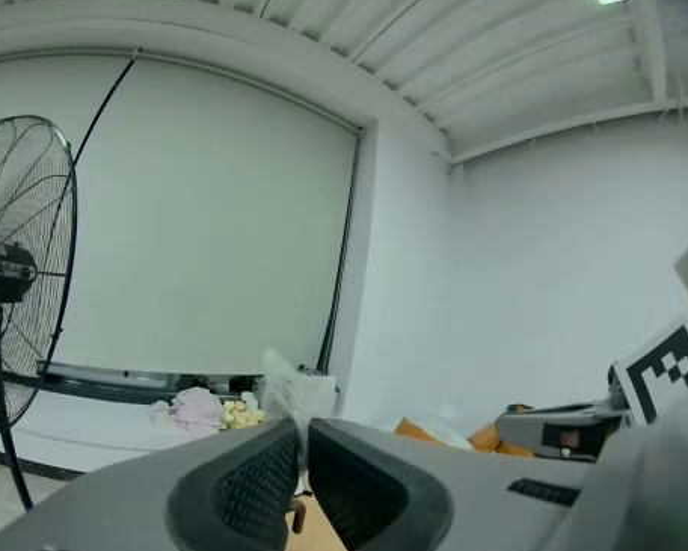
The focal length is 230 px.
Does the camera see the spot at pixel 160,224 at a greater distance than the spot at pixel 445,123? no
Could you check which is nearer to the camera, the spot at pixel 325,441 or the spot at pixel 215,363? the spot at pixel 325,441
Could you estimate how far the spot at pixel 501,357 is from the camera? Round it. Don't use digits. one hundred thirty-six centimetres
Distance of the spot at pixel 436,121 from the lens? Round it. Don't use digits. one hundred seventy-two centimetres
